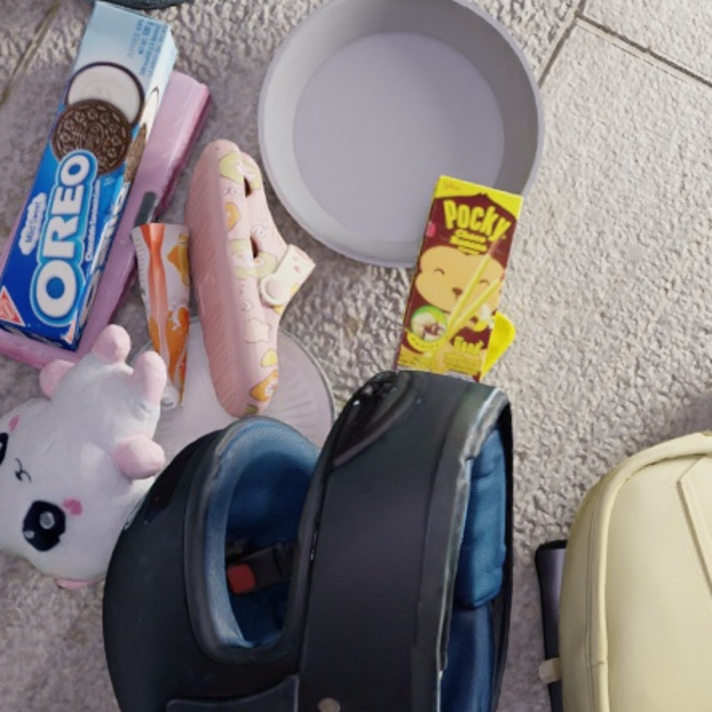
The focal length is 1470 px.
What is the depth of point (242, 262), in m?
0.959
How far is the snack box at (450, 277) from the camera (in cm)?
100.0
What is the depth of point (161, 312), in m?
0.973
